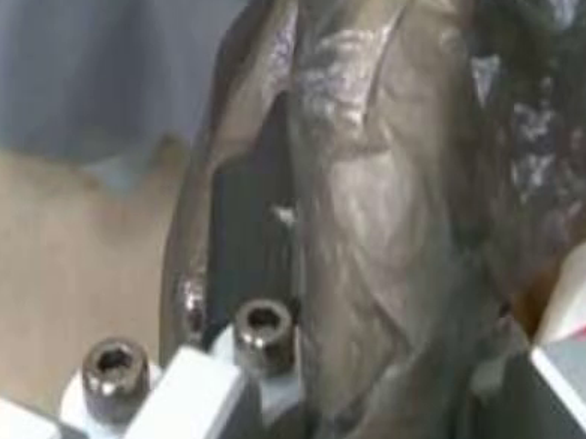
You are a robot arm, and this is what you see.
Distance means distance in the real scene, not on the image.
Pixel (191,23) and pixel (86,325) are 20.8 cm apart.
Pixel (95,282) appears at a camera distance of 56.8 cm.
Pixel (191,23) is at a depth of 43.8 cm.
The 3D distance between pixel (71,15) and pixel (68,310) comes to 21.6 cm.
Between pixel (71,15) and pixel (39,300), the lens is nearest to pixel (71,15).
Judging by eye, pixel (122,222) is 59.6 cm from the camera.
